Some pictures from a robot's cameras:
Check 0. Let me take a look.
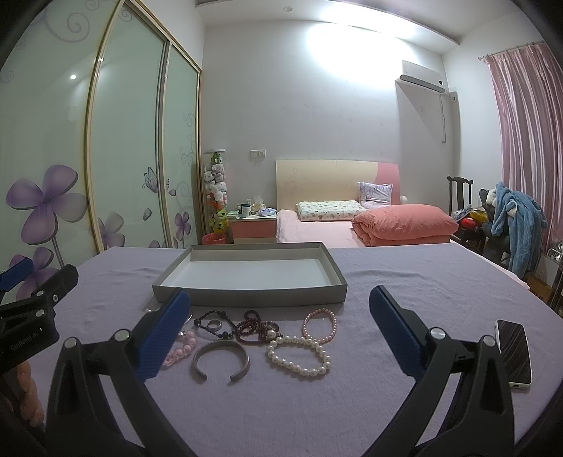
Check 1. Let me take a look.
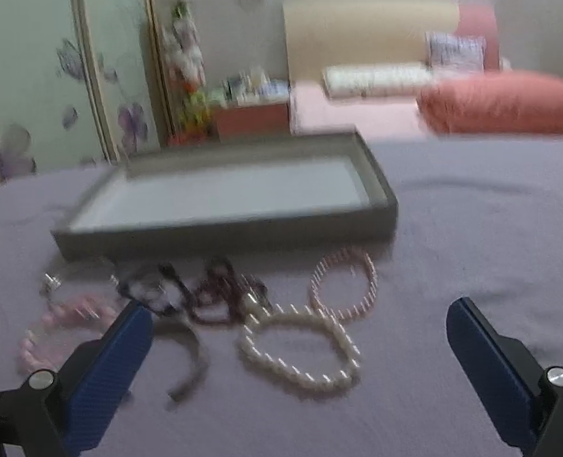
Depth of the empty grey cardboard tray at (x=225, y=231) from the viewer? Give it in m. 0.288
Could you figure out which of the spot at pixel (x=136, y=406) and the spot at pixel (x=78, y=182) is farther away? spot at pixel (x=78, y=182)
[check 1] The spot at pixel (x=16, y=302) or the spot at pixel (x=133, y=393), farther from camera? spot at pixel (x=16, y=302)
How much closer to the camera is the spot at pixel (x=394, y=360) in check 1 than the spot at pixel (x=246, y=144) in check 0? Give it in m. 2.071
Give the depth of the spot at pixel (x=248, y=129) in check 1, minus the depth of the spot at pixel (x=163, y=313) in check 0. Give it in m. 1.975
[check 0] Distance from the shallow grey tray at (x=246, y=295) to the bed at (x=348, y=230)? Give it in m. 1.494
